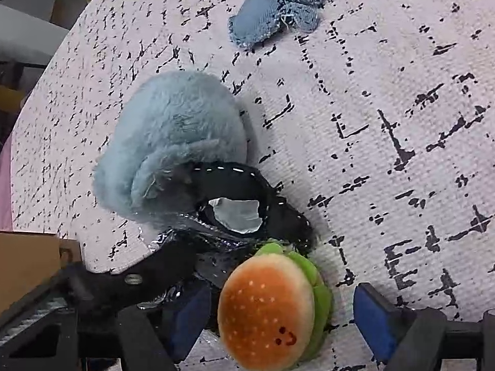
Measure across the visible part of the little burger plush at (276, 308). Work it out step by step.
True span ≈ 5.5 cm
Endpoints: (226, 351), (319, 274)
Span in pixels = √((319 - 226)² + (351 - 274)²) = 121 px
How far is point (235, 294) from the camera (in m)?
0.163
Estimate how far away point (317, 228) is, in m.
0.184
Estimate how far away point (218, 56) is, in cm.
25.8
